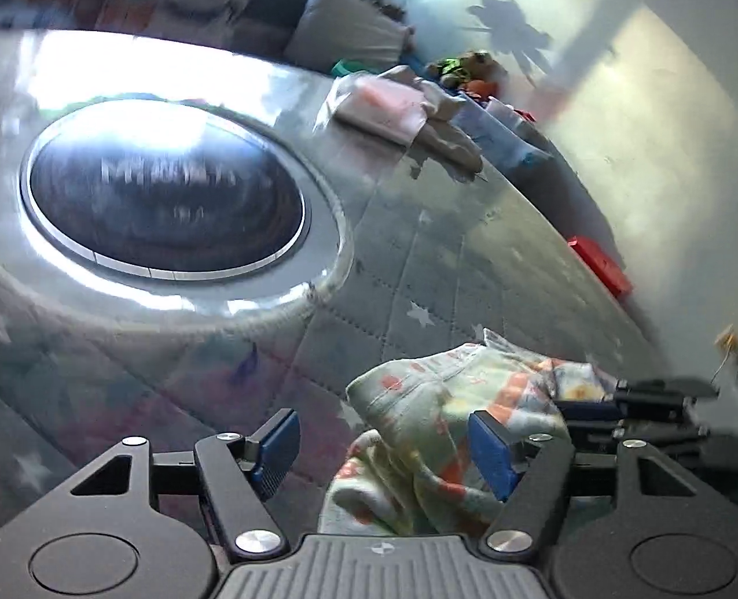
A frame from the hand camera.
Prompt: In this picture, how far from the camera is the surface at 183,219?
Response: Approximately 27.2 centimeters

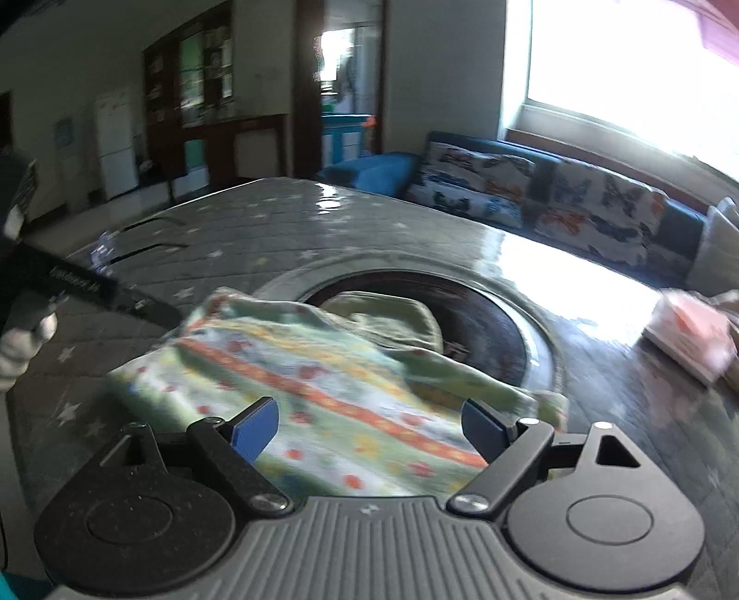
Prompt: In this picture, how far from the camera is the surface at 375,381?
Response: Approximately 23.3 centimeters

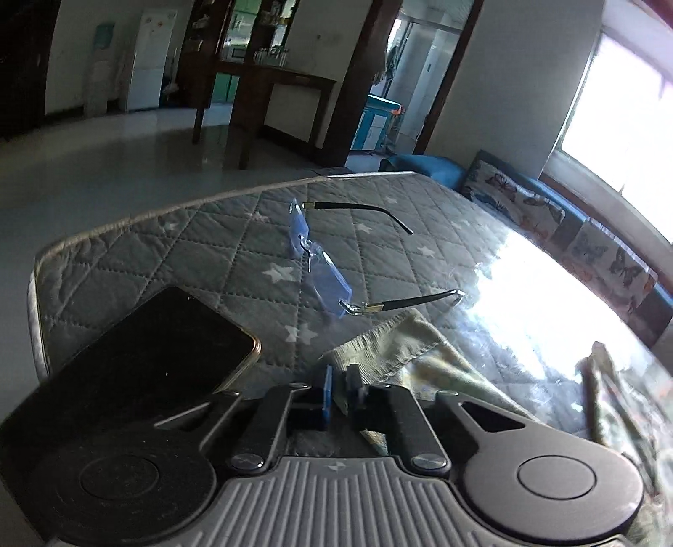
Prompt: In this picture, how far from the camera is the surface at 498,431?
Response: Approximately 7.3 centimeters

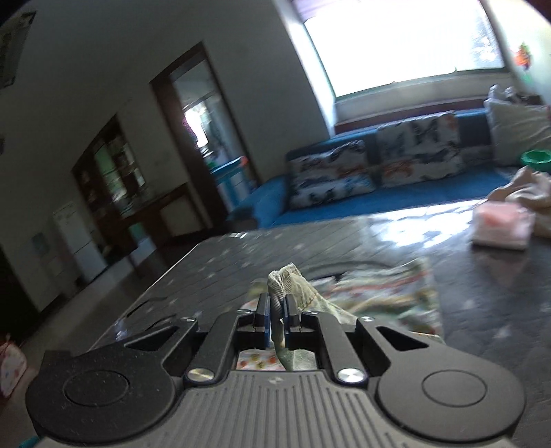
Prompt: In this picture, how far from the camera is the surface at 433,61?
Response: Approximately 174.8 centimeters

